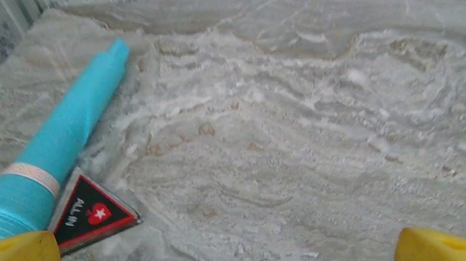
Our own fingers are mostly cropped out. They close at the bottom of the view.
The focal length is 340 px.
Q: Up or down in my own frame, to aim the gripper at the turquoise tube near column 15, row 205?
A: down
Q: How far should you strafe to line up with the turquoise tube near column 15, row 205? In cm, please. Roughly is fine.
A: left 12
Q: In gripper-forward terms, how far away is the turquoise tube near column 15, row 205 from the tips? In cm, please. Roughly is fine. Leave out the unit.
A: 9
